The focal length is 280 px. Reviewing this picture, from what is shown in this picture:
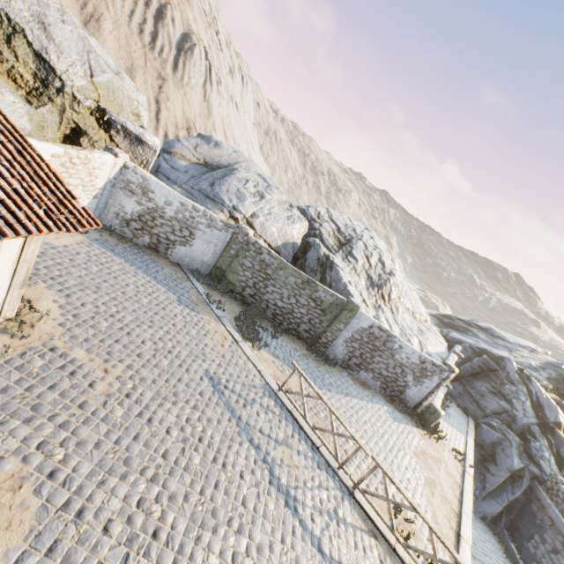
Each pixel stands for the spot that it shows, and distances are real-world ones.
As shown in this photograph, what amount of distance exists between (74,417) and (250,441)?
4110mm

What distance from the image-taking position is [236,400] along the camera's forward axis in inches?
332

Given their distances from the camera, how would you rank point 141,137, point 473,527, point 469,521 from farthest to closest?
point 473,527, point 141,137, point 469,521

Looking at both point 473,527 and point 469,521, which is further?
point 473,527

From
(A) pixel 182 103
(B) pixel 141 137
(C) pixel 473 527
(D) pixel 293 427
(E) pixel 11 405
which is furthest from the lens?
(A) pixel 182 103

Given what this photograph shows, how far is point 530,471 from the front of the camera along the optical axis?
1695 cm

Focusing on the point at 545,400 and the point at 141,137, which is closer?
the point at 141,137

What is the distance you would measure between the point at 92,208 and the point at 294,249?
10173 millimetres

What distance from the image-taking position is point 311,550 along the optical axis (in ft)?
20.0

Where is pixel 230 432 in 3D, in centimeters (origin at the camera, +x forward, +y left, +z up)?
(739, 135, -394)

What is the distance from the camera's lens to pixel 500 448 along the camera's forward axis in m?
17.5

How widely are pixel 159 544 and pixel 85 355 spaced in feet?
14.1

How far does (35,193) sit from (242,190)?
36.9 feet

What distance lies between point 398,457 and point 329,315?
6.28 metres

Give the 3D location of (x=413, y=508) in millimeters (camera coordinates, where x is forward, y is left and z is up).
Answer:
(7188, -3358, -5784)

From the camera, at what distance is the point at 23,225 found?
4445mm

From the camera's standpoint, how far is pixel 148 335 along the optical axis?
858 cm

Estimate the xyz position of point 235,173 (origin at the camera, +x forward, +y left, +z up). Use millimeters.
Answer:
(16391, 2689, 6326)

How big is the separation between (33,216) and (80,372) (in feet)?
11.8

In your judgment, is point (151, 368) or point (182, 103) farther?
point (182, 103)

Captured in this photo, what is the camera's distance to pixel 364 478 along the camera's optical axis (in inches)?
313

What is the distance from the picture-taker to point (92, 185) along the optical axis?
35.9 feet

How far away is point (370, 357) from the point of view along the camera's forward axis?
46.5 feet
